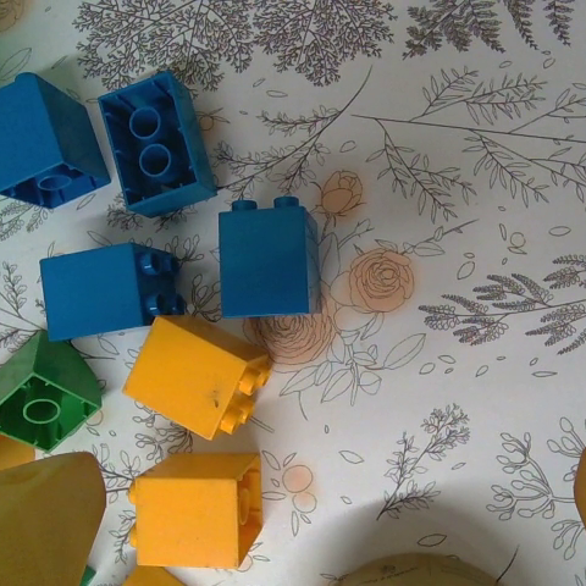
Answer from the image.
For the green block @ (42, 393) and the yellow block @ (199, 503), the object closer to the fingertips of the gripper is the yellow block.
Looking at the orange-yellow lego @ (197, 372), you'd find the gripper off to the right in this shot.
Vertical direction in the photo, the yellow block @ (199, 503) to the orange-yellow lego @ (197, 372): up.
